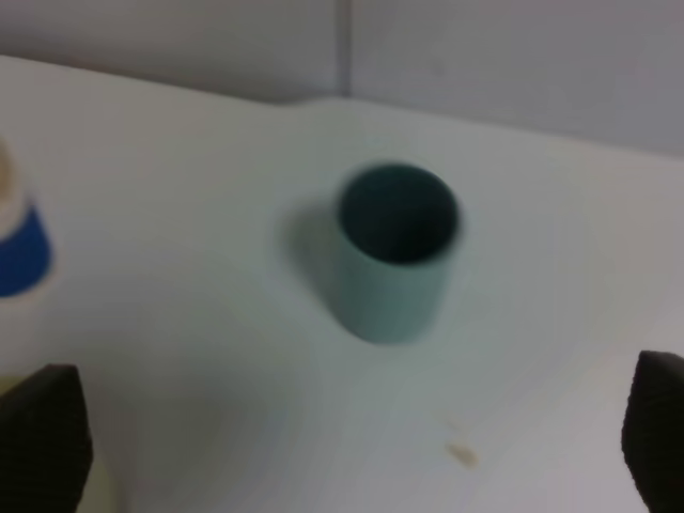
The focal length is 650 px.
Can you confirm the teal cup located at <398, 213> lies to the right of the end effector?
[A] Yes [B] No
[A] Yes

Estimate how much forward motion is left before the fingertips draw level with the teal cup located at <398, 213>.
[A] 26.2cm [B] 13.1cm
[A] 26.2cm

